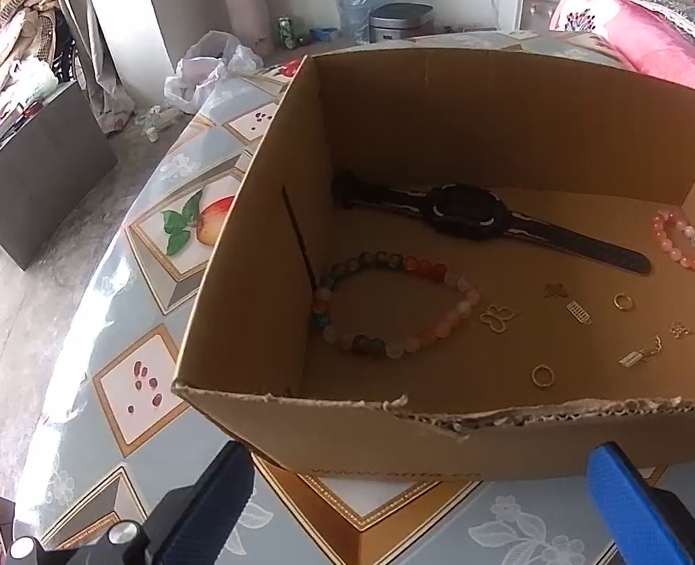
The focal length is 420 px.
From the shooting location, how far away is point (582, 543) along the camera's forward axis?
0.147m

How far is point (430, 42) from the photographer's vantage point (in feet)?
1.643

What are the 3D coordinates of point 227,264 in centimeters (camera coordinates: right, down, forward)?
(-4.2, -0.7, 14.0)

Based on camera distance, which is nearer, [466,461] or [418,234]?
[466,461]

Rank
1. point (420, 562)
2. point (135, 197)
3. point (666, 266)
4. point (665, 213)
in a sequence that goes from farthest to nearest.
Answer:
1. point (135, 197)
2. point (665, 213)
3. point (666, 266)
4. point (420, 562)

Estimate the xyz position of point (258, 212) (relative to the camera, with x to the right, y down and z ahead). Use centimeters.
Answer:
(-3.7, -2.9, 16.6)

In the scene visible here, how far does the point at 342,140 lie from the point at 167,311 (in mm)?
170

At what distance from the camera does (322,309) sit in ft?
0.806

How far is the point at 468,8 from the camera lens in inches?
67.70

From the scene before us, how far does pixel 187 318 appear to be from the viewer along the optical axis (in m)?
0.267

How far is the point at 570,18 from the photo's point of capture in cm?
65.7

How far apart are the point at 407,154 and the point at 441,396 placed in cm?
17.2

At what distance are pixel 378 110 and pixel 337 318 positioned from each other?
141mm

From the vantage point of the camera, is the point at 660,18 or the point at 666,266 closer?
the point at 666,266

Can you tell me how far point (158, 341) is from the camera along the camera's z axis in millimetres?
259

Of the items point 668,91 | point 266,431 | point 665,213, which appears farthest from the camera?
point 665,213

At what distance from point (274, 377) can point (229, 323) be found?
0.164ft

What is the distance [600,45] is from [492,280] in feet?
1.744

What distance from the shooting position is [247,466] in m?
0.102

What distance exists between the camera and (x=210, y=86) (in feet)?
4.677

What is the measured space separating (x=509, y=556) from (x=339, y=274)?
0.616 feet

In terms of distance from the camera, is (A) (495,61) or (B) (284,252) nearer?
(B) (284,252)

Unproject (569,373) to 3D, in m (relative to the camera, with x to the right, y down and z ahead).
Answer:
(0.121, 0.049, 0.201)
